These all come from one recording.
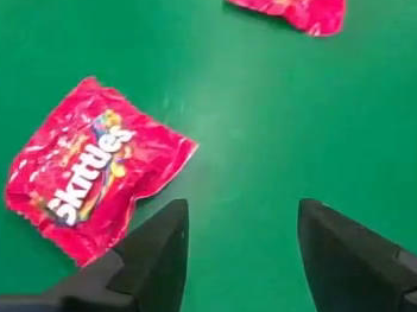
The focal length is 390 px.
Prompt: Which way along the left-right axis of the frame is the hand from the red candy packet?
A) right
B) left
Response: A

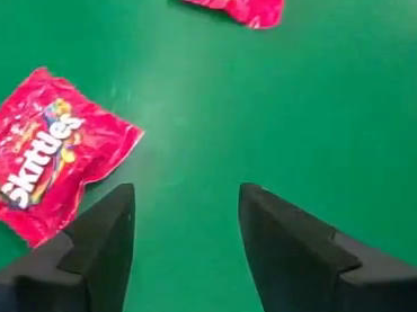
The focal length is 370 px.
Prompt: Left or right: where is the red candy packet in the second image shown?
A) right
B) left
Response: B

